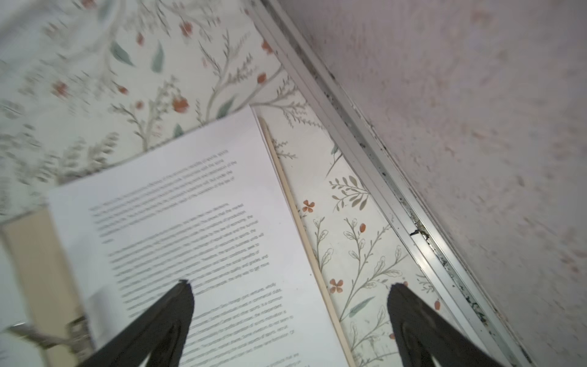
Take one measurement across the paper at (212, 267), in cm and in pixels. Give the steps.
Physical size ≈ 21.9 cm
Edge pixels: (87, 314), (299, 235)
Apparent size = √((299 - 87)² + (314 - 235)²) = 226 px
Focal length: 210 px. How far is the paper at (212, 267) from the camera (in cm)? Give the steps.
Depth = focal length × physical size / apparent size = 210 × 21.9 / 226 = 20.3 cm
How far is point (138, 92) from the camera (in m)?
0.210
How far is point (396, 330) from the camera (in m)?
0.088
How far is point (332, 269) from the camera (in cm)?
19.8
